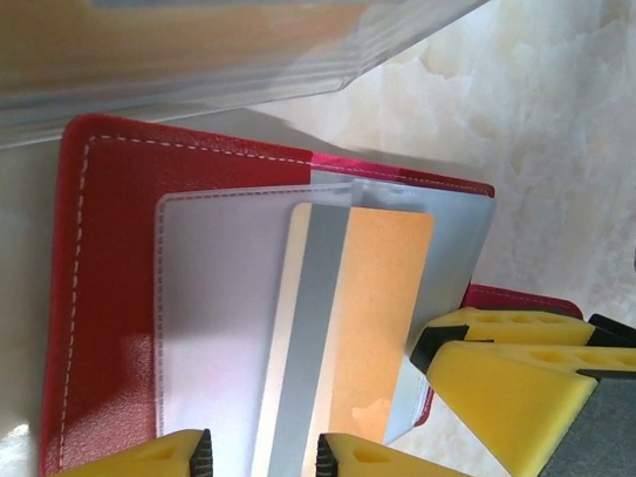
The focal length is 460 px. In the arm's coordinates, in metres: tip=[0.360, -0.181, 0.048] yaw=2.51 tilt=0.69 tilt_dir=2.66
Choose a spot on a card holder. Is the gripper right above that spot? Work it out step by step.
Card holder: at (107, 294)
Where the gripper would land: (202, 399)
Gap right in the picture ≈ -0.019 m
Gap up in the picture ≈ 0.032 m
Picture right, in the arm's axes = (cos(yaw), sin(yaw)) = (cos(2.51), sin(2.51)) = (-0.807, 0.590)
Picture up, in the arm's axes = (-sin(yaw), cos(yaw)) = (-0.590, -0.807)
Move = gap right × picture right + gap up × picture up = -0.019 × (-0.807, 0.590) + 0.032 × (-0.590, -0.807) = (-0.004, -0.037) m
Target = tip + move = (0.360, -0.181) + (-0.004, -0.037) = (0.356, -0.218) m
Distance to move = √((-0.004)² + (-0.037)²) = 0.037 m
Lined up (within 0.02 m)? 0.037 ≥ 0.02, so no
